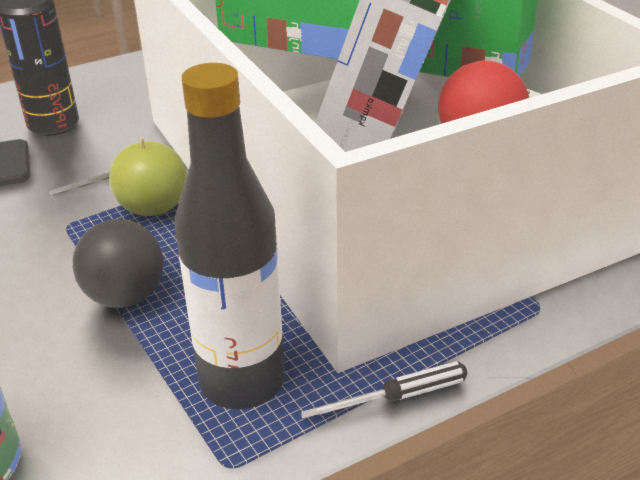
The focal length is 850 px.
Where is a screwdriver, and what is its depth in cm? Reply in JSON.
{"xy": [403, 387], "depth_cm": 56.2}
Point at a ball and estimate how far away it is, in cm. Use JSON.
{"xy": [117, 263], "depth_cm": 60.6}
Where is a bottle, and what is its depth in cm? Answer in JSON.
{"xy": [227, 249], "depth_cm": 48.3}
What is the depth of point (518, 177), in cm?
56.7
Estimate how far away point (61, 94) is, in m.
0.836
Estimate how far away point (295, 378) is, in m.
0.588
